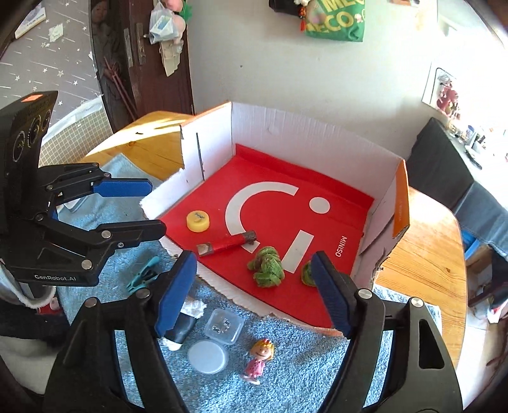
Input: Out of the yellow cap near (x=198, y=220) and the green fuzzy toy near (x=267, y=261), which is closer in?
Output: The green fuzzy toy.
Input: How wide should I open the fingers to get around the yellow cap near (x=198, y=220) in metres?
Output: 0.030 m.
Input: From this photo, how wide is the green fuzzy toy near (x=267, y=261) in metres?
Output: 0.032 m.
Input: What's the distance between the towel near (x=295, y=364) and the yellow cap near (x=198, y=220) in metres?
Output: 0.204 m.
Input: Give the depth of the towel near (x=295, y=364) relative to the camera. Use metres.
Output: 0.142 m.
